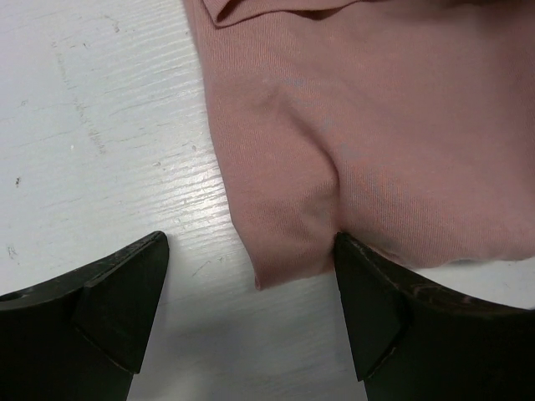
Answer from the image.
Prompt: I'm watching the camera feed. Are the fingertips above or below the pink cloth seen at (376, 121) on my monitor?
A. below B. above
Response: A

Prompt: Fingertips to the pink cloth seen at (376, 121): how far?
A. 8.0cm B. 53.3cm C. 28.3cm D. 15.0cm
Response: A

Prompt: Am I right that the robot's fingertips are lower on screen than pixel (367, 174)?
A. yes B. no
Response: A

